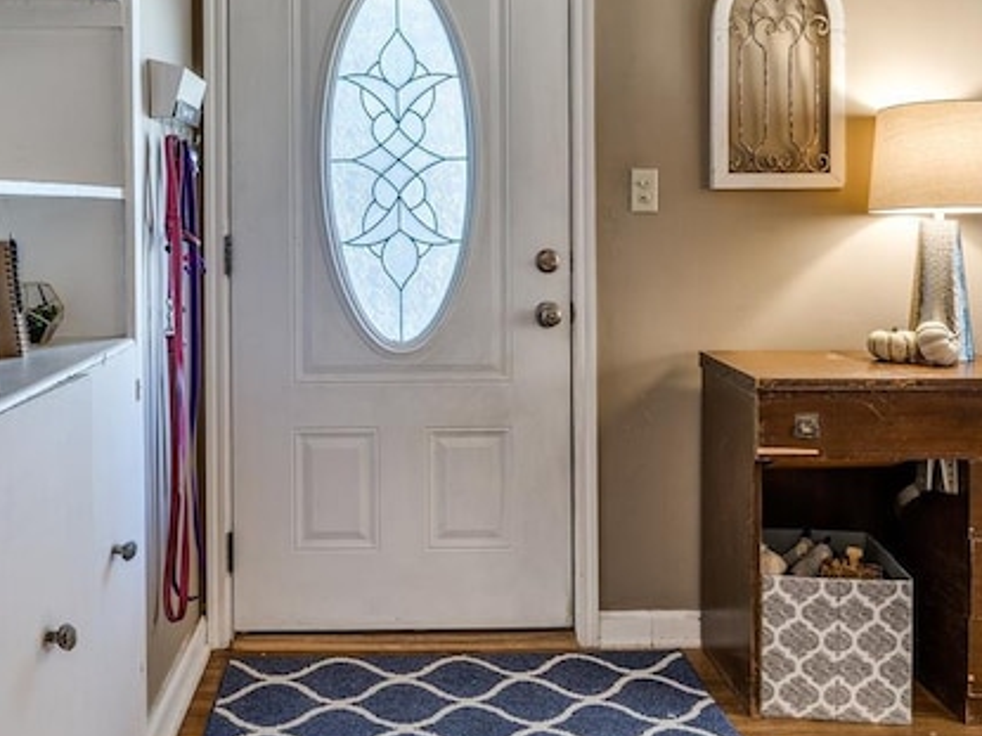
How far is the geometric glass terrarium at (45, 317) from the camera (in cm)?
172.4
